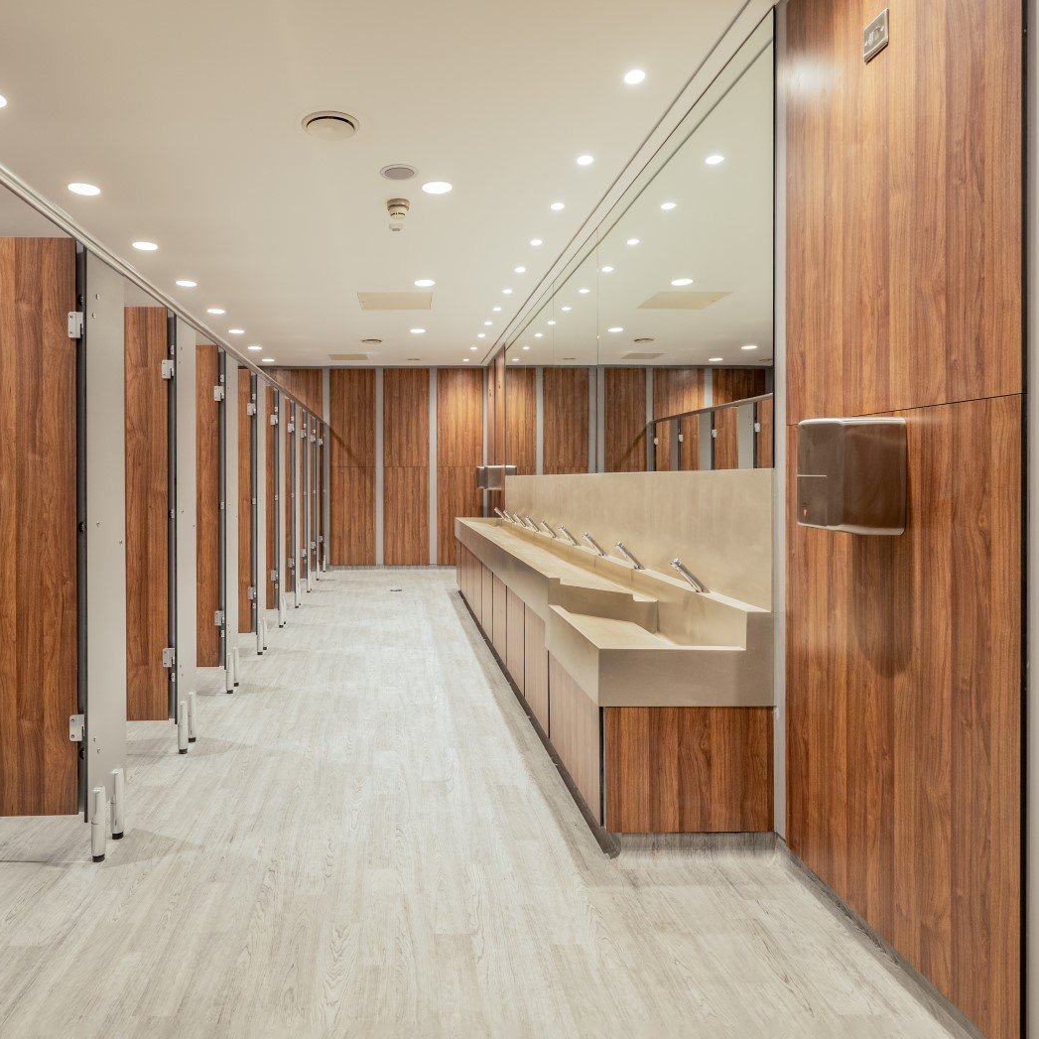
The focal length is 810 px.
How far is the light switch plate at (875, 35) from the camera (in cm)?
214.6
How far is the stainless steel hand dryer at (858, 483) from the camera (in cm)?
208.0
